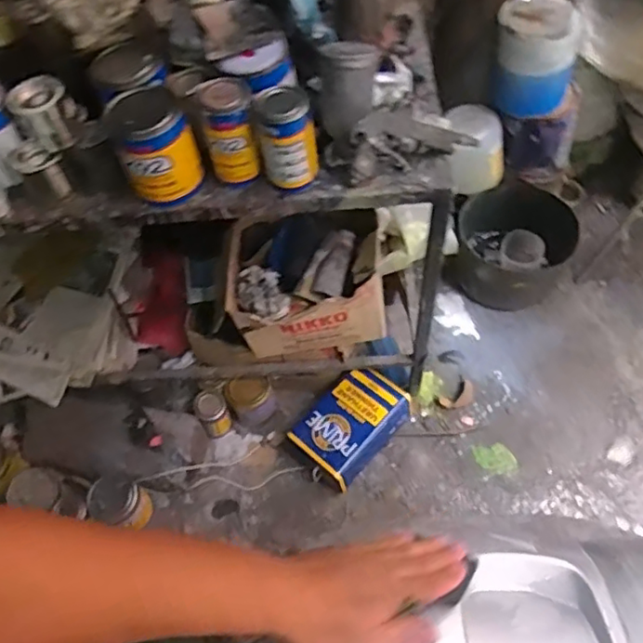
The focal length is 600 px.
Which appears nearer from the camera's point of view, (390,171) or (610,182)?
(390,171)

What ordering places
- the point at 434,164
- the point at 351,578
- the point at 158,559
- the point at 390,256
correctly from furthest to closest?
1. the point at 390,256
2. the point at 434,164
3. the point at 351,578
4. the point at 158,559

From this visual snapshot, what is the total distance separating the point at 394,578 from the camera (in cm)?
49.2

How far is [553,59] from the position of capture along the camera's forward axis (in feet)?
4.127

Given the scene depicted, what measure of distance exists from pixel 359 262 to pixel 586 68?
795mm

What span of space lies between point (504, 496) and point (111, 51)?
1.169m

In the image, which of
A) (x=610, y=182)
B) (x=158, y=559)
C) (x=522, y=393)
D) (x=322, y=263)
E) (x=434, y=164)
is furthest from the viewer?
(x=610, y=182)

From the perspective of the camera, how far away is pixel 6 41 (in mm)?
880

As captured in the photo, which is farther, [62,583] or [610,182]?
[610,182]

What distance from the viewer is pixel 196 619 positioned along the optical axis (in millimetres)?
411

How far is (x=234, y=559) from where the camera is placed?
17.49 inches

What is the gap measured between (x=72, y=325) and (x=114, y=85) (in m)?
0.694

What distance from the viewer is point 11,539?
0.357 m

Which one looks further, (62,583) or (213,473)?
(213,473)

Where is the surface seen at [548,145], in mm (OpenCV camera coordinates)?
(542, -420, 1433)

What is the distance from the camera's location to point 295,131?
76.9 cm

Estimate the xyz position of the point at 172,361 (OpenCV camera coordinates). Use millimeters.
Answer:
(-360, 98, 1451)

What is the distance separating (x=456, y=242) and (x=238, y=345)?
593 millimetres

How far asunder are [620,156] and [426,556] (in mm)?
1504

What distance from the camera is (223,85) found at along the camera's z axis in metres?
0.805

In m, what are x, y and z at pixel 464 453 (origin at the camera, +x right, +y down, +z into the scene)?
(0.335, 0.311, 1.409)

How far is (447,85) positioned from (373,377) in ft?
2.337

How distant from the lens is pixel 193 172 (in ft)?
2.792
